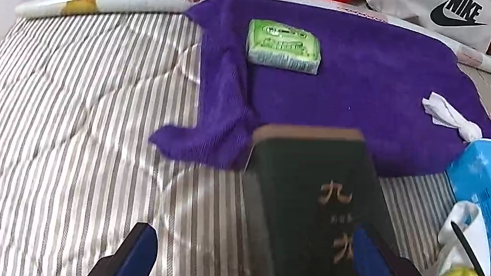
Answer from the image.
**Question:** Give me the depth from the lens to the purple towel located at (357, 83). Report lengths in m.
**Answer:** around 0.317 m

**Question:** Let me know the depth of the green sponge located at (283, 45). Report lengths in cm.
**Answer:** around 28.4 cm

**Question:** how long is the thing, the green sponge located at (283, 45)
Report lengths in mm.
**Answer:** around 77 mm

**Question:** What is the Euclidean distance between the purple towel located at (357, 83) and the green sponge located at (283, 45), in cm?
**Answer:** around 9.8 cm

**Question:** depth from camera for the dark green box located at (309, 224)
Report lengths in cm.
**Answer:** around 14.9 cm

